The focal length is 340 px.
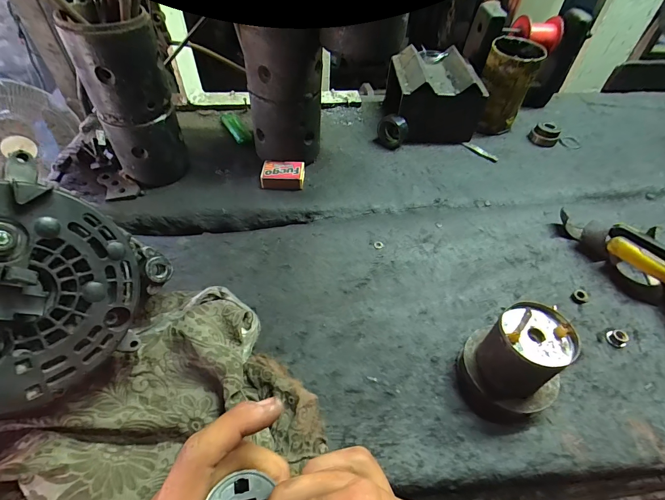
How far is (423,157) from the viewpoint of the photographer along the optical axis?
488mm

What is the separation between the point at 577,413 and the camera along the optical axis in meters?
0.274

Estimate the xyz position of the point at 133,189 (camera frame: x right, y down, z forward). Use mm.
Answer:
(-243, -74, 416)

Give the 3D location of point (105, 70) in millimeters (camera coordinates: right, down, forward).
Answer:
(-217, -171, 325)

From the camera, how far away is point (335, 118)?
551 millimetres

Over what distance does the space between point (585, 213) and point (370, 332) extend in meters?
0.328

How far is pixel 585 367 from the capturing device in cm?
30.1

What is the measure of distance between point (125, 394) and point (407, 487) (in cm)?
21.9

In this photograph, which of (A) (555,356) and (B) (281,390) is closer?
(A) (555,356)

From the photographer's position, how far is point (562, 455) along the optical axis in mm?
253

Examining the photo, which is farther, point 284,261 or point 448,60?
point 448,60

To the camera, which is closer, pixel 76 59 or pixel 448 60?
pixel 76 59

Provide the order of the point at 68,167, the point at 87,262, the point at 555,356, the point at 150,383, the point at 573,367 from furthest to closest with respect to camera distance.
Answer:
1. the point at 68,167
2. the point at 573,367
3. the point at 150,383
4. the point at 555,356
5. the point at 87,262

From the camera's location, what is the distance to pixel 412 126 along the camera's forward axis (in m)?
0.498

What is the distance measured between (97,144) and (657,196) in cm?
74.8

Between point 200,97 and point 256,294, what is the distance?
0.368 meters

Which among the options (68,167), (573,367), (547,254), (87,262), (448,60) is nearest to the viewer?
(87,262)

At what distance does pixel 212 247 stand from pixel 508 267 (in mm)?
325

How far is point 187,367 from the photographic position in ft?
0.882

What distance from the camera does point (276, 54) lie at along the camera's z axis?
354mm

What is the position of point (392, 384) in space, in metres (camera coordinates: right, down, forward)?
(0.051, 0.114, 0.289)

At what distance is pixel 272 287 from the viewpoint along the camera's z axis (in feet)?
1.156

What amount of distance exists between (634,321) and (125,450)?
45.5 centimetres
